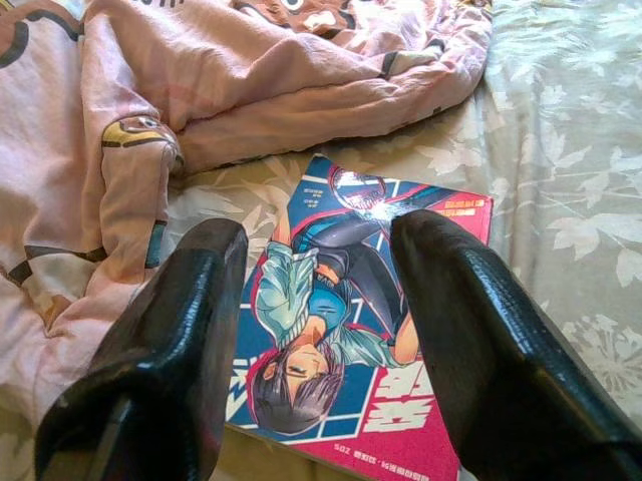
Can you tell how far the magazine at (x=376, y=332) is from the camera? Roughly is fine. The magazine at (x=376, y=332) sits about 24 cm away.
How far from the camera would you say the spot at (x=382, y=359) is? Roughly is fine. I'd estimate 23 cm.
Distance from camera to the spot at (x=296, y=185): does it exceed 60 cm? no
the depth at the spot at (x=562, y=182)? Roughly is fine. That's 31 cm.
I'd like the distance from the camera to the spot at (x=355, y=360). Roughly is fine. About 23 cm.
